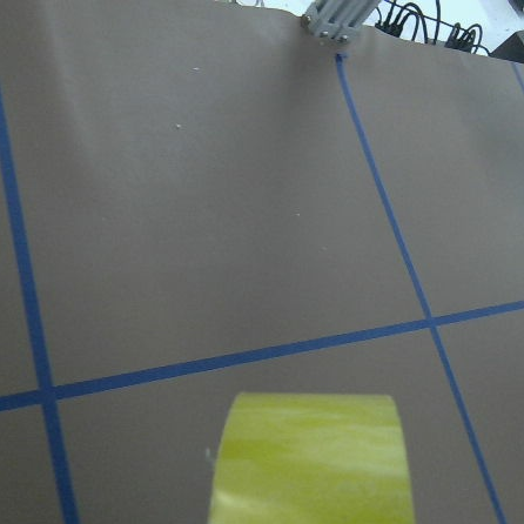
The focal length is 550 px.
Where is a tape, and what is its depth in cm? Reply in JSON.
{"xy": [313, 482], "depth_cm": 13.6}
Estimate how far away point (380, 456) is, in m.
0.14
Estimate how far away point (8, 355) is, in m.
0.39
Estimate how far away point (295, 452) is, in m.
0.14
